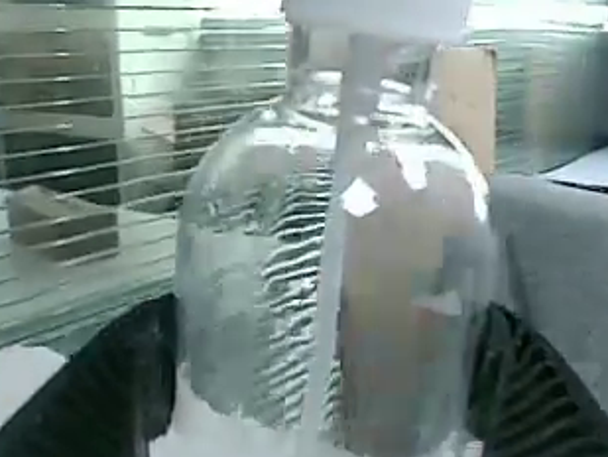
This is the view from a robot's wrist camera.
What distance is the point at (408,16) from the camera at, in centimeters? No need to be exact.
11 centimeters.
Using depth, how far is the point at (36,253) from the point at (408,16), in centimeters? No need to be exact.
84 centimeters.
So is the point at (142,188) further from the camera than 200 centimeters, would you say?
No.
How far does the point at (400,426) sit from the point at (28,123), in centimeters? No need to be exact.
81 centimeters.
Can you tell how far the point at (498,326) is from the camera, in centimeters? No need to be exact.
13 centimeters.
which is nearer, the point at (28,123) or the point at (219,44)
The point at (28,123).
